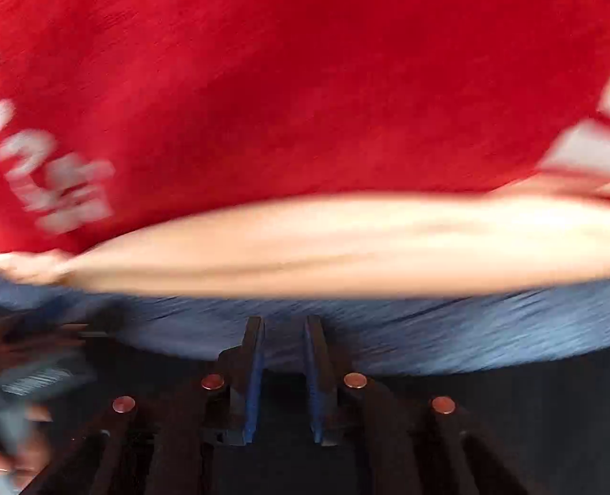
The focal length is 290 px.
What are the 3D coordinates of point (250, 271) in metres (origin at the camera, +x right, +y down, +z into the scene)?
(-0.024, 0.011, 0.127)

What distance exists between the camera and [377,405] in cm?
6.8

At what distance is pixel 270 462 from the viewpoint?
10.0 centimetres

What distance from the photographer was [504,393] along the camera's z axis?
0.088 metres

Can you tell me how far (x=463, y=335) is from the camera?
0.100 m

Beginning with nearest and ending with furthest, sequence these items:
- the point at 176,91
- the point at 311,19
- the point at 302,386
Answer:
1. the point at 311,19
2. the point at 176,91
3. the point at 302,386

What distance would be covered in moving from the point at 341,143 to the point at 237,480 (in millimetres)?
150

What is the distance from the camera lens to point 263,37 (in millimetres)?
67

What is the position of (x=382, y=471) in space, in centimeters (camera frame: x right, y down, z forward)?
(1.7, 4.7, 4.7)

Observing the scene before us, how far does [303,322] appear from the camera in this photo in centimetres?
11.8

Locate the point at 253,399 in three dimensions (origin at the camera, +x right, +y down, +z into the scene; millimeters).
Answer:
(-15, 45, 77)

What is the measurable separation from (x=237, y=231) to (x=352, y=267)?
0.051 meters

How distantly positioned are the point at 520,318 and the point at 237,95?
0.449 ft

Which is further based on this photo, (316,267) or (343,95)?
(316,267)

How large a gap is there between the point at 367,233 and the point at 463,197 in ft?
0.147

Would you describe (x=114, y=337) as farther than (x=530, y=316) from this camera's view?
Yes

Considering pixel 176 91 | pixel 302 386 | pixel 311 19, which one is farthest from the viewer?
pixel 302 386

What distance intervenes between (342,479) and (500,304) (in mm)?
95

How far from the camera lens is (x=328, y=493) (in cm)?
8.9

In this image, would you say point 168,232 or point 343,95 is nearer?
point 343,95

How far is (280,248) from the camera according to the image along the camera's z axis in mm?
124

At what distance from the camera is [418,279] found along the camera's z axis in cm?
10.9

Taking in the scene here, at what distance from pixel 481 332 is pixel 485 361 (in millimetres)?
12
